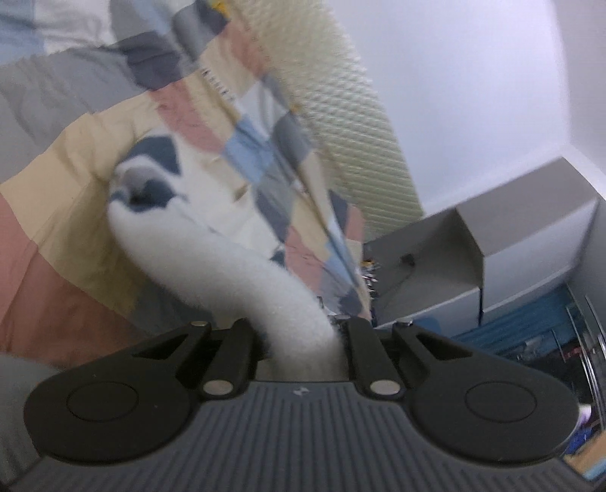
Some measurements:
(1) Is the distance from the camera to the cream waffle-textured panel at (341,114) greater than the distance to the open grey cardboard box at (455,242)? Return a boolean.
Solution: False
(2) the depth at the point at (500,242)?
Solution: 1.59 m from the camera.
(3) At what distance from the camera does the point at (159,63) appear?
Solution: Roughly 0.52 m.
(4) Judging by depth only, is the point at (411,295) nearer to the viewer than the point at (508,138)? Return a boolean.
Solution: False
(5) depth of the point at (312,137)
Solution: About 1.46 m from the camera.
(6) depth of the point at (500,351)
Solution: Approximately 2.01 m.
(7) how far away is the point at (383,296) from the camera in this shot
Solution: Approximately 2.32 m.
